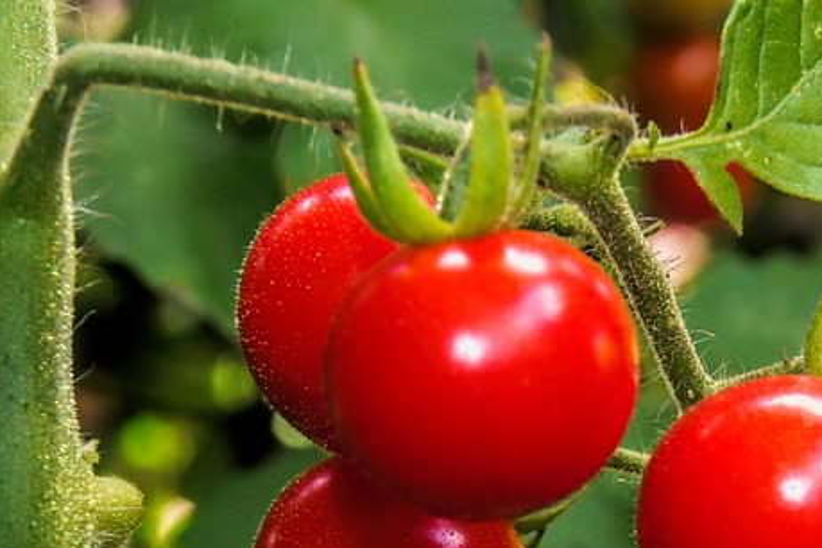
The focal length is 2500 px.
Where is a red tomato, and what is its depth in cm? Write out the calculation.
Pixel: (482, 371)
Edges: (332, 396), (636, 350)
Size in the image = √((636 - 332)² + (396 - 350)²) = 307 px
True size ≈ 2.4 cm
Distance = focal length · true size / size in the image = 2500 · 2.4 / 307 = 19.5 cm
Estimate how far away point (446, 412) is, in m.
0.19
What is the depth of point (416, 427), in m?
0.19
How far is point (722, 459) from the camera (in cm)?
20.6
